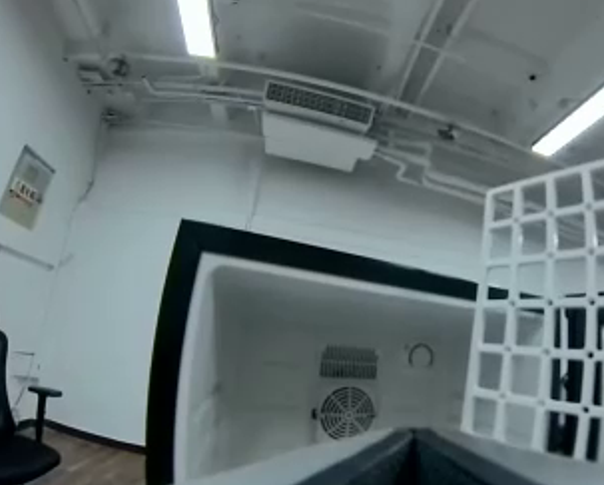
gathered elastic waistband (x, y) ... not visible
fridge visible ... true
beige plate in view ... false
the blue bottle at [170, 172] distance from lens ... not in frame
